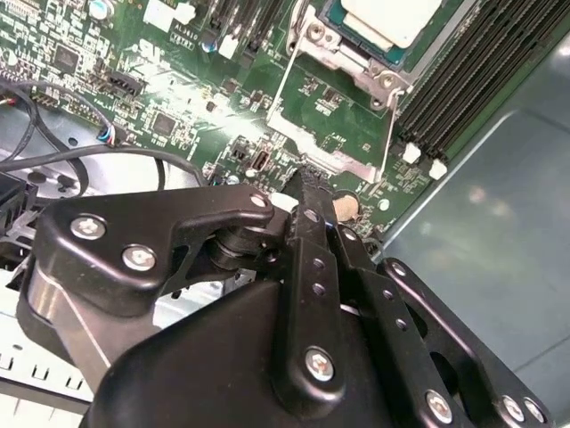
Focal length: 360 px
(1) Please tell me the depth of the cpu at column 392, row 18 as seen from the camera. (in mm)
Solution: About 170 mm.
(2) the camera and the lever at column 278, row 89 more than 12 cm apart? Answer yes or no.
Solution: Yes
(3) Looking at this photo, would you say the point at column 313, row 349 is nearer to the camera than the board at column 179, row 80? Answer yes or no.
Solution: Yes
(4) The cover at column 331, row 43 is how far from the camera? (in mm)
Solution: 179 mm or so.
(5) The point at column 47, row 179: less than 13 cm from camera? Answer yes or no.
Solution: No
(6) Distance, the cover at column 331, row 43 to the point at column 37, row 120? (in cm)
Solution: Approximately 17.1 cm.
